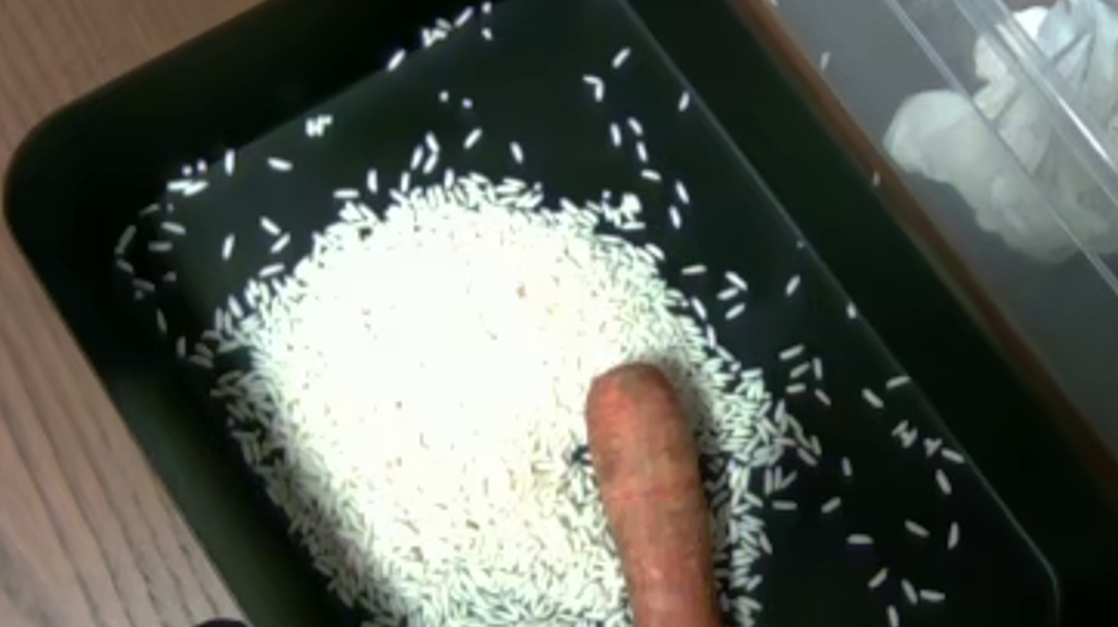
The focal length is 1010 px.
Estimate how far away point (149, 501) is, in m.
0.27
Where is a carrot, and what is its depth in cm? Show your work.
Position in the image: (640, 433)
Endpoints: (638, 626), (716, 609)
Apparent size = sqrt((716 - 638)**2 + (626 - 609)**2) = 80 px
Physical size ~ 2.0 cm
Depth = focal length * physical size / apparent size = 1010 * 2.0 / 80 = 25.2 cm
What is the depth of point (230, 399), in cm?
27.2
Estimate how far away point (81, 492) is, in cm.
26.5
